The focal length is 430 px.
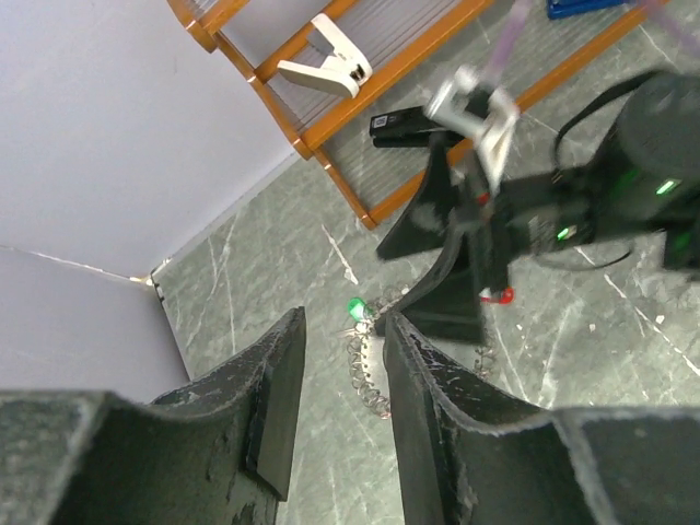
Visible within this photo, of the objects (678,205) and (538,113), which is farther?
(538,113)

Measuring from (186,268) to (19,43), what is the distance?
1.194 feet

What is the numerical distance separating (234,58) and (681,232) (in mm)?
424

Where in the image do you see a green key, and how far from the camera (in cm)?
[356, 310], 54.5 cm

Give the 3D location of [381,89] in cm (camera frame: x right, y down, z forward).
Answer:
(3.2, -17.5, 42.4)

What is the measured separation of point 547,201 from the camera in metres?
0.28

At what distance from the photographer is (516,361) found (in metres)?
0.46

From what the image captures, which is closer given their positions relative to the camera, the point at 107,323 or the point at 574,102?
the point at 574,102

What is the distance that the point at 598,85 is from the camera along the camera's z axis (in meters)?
0.50

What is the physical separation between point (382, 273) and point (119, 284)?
1.413ft

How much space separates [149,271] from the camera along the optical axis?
72.6cm

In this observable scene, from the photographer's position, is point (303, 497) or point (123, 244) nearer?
point (303, 497)

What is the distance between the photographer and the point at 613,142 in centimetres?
22.8

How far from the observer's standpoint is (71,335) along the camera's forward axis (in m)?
0.54

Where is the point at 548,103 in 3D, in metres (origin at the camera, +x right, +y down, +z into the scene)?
(0.242, -0.197, 0.516)

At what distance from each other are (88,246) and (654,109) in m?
0.67

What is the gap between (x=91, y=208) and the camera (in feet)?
1.86

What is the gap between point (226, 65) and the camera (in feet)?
1.67
